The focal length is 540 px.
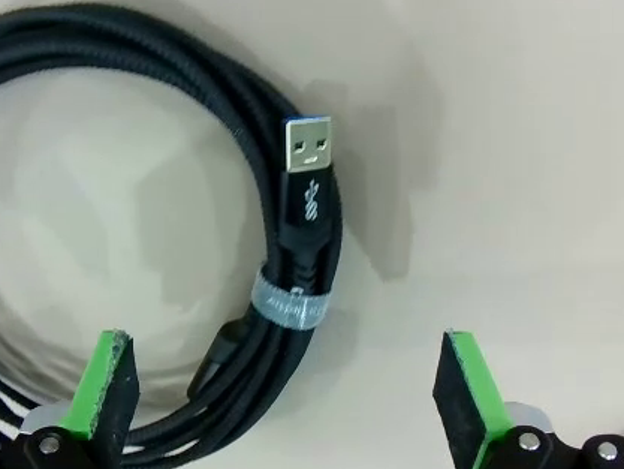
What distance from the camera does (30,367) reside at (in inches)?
6.92

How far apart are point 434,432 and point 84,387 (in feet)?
0.450

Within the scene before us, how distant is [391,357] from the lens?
7.02 inches

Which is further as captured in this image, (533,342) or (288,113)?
(533,342)

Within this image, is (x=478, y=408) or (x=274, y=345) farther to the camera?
(x=274, y=345)

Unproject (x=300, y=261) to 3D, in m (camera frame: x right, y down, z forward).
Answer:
(-0.003, 0.007, 0.143)

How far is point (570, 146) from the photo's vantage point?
15.0cm

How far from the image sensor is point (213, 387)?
0.160 metres

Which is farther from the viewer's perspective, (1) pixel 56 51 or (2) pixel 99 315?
(2) pixel 99 315

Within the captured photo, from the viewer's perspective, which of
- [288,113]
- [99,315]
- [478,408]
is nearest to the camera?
[478,408]

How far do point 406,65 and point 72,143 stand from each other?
3.75 inches

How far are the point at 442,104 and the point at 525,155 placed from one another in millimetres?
31

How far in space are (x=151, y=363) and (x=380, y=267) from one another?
0.083 m

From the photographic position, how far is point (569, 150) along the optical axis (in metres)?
0.150

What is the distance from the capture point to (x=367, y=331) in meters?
0.173

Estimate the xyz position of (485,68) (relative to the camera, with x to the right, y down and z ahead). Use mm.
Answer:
(48, -45, 139)

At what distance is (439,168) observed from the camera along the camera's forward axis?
15.1 centimetres

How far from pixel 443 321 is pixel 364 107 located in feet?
0.248

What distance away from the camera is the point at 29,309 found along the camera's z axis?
0.540ft

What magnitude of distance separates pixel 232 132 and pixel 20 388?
133 millimetres

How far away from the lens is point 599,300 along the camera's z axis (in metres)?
0.174

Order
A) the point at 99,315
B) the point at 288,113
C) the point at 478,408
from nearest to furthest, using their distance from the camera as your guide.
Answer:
the point at 478,408 < the point at 288,113 < the point at 99,315

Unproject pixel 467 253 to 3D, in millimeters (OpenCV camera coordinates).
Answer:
(48, 6, 163)
